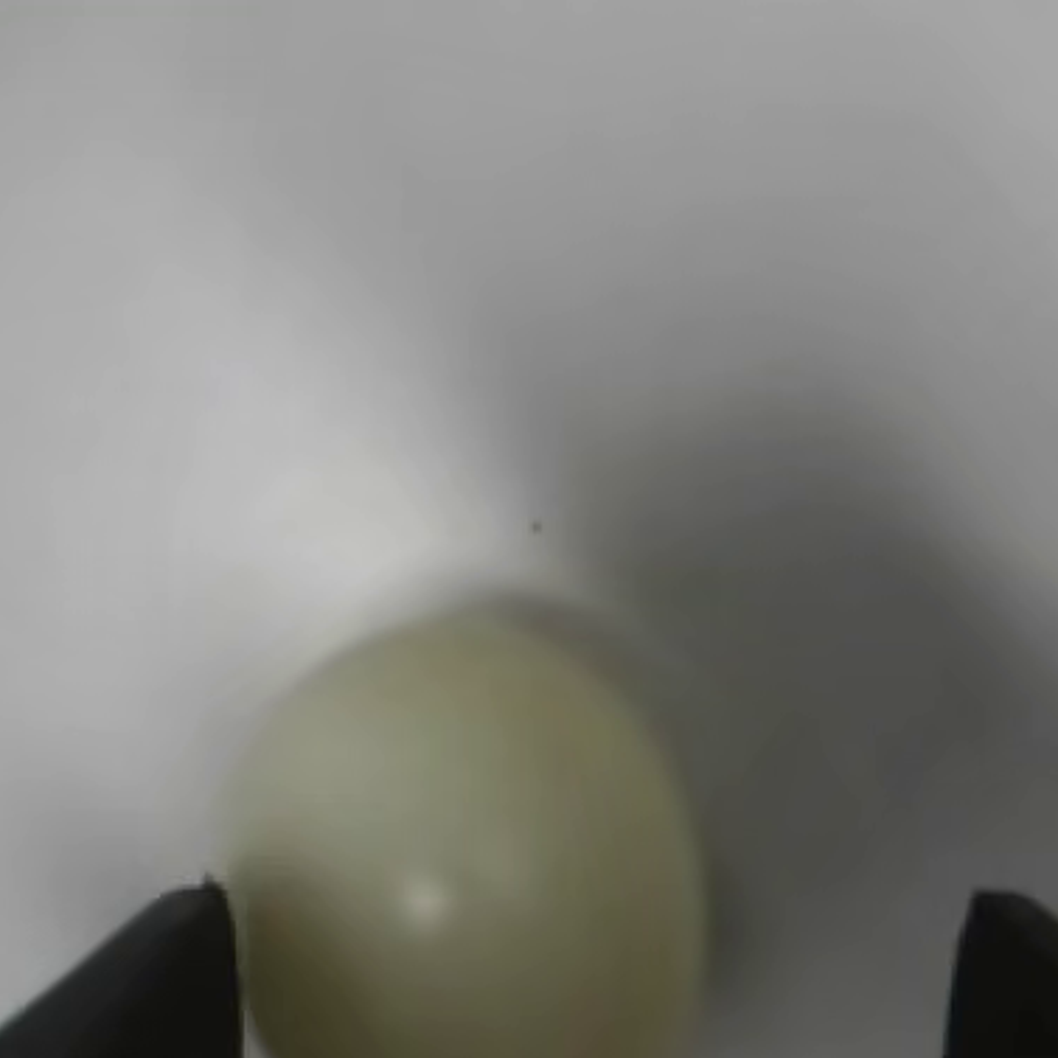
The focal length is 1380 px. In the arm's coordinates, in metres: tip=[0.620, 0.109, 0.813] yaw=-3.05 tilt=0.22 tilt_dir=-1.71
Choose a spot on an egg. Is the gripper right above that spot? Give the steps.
Egg: at (467, 916)
Spot straight below the gripper: (585, 959)
Gap right in the image: about -0.012 m
Gap up in the image: about 0.005 m
Image right, in the arm's axes = (cos(yaw), sin(yaw)) = (cos(-3.05), sin(-3.05)) = (-0.996, -0.091)
Image up, in the arm's axes = (-sin(yaw), cos(yaw)) = (0.091, -0.996)
Move = gap right * image right + gap up * image up = -0.012 * (-0.996, -0.091) + 0.005 * (0.091, -0.996) = (0.012, -0.004) m
Goal = tip + move = (0.620, 0.109) + (0.012, -0.004) = (0.632, 0.105) m
Distance to move = sqrt(0.012^2 + (-0.004)^2) = 0.013 m
Lined up (within 0.02 m)? 0.013 < 0.02, so yes
